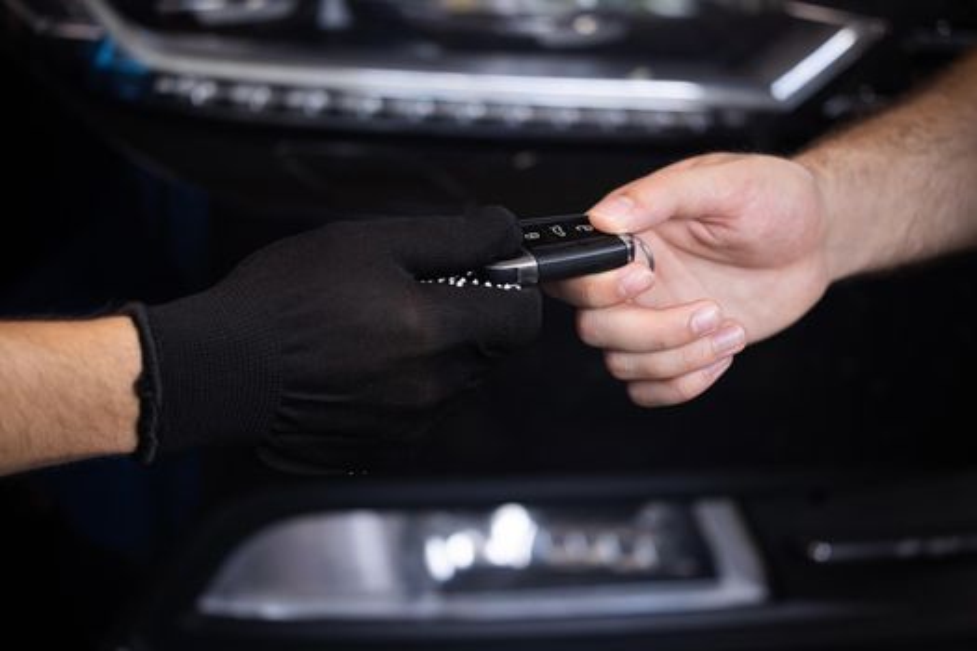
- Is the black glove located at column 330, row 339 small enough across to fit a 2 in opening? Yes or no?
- no
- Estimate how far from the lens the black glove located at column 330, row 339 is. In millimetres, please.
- 1010 mm
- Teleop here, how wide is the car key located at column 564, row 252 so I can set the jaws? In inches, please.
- 1.1 in
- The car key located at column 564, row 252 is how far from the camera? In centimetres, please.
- 104.9 cm
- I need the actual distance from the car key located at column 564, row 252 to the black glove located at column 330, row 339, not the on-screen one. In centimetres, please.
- 11.8 cm
